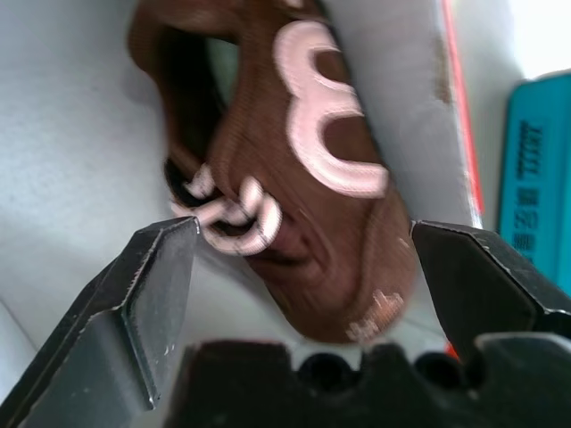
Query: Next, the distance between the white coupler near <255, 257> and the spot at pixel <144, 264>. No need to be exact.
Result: I can't see the white coupler here.
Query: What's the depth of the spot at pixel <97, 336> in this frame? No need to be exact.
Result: The camera sees the spot at pixel <97, 336> at a depth of 2 inches.
